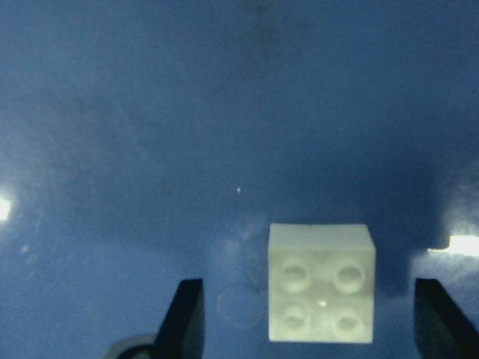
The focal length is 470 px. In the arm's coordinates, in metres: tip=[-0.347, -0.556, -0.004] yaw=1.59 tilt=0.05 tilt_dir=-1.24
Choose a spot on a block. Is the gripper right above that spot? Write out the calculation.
Block: at (321, 264)
Where the gripper would land: (312, 295)
Gap right in the picture ≈ 0.002 m
Gap up in the picture ≈ 0.016 m
Picture right, in the arm's axes = (cos(yaw), sin(yaw)) = (cos(1.59), sin(1.59)) = (-0.019, 1.000)
Picture up, in the arm's axes = (-sin(yaw), cos(yaw)) = (-1.000, -0.019)
Move = gap right × picture right + gap up × picture up = 0.002 × (-0.019, 1.000) + 0.016 × (-1.000, -0.019) = (-0.016, 0.002) m
Goal = tip + move = (-0.347, -0.556) + (-0.016, 0.002) = (-0.363, -0.554) m
Distance to move = √((-0.016)² + 0.002²) = 0.016 m
Lined up (within 0.02 m)? 0.016 < 0.02, so yes
